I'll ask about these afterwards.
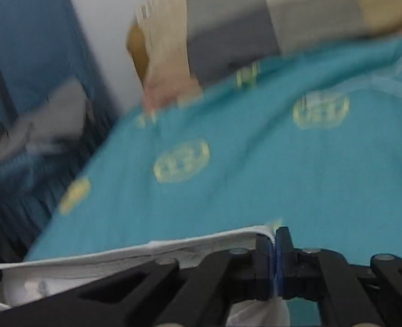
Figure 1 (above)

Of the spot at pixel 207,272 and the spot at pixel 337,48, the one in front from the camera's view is the spot at pixel 207,272.
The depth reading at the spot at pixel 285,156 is 34 cm.
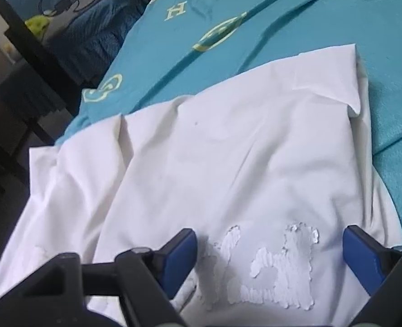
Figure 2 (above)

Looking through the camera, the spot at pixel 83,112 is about 45 cm away.
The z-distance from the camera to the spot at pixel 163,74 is 40 cm.
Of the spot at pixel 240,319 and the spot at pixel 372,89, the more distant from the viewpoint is the spot at pixel 372,89.
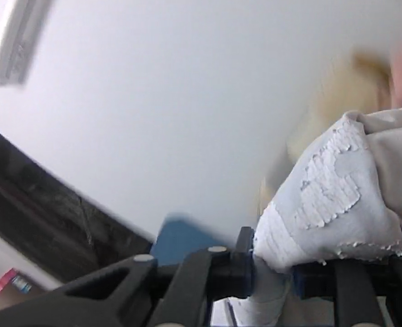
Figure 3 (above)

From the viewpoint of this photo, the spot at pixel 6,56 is 152 cm away.
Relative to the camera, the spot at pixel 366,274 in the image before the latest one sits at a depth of 10 cm.
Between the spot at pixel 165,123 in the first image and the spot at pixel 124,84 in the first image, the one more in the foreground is the spot at pixel 165,123 in the first image.
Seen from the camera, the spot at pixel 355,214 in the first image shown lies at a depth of 24 cm.
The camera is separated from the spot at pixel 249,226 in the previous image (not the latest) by 17 cm.
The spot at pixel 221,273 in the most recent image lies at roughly 9 cm from the camera.
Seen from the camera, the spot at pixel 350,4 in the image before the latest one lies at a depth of 31 cm.
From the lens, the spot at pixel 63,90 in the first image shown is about 97 cm away.
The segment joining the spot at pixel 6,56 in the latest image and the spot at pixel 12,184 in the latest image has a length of 92 cm.
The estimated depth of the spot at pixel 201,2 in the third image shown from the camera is 130 cm.
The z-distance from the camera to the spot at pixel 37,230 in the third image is 214 cm.
